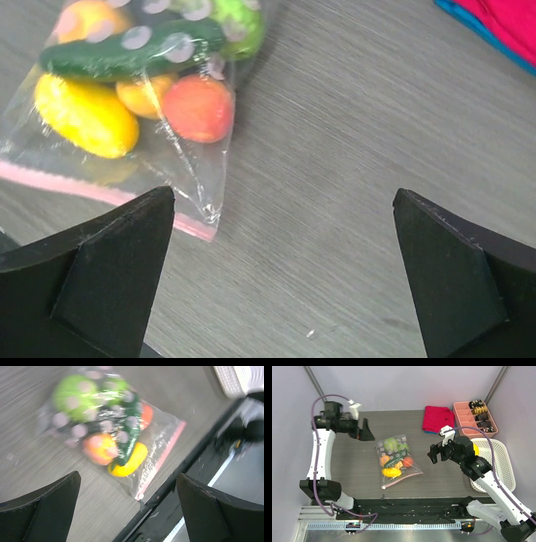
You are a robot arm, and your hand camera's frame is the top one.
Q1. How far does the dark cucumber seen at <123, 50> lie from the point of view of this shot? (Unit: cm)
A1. Its depth is about 31.8 cm.

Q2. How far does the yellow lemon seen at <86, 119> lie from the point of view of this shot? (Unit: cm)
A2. Its depth is about 34.9 cm.

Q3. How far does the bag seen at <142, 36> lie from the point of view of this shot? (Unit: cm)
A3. Its depth is about 32.0 cm.

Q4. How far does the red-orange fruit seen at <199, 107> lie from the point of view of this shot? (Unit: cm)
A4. Its depth is about 34.0 cm.

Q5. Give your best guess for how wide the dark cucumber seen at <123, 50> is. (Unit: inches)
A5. Around 1.7 in across.

